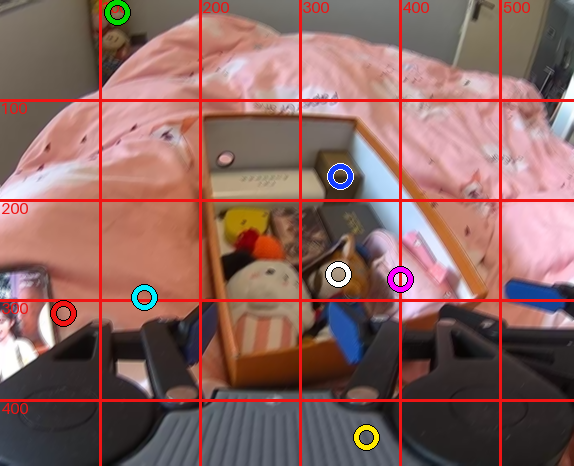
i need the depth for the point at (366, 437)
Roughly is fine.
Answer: 2 in.
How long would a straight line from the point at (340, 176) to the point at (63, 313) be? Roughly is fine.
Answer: 14 in.
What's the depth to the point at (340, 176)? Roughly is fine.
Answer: 16 in.
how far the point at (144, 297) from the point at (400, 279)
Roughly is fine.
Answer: 9 in.
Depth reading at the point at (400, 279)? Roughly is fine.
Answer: 10 in.
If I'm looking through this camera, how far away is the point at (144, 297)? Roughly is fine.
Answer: 9 in.
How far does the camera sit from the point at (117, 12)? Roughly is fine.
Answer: 55 in.
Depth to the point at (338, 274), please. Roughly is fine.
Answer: 11 in.
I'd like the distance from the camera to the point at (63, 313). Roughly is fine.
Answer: 7 in.
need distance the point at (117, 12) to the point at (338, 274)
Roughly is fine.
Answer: 86 in.
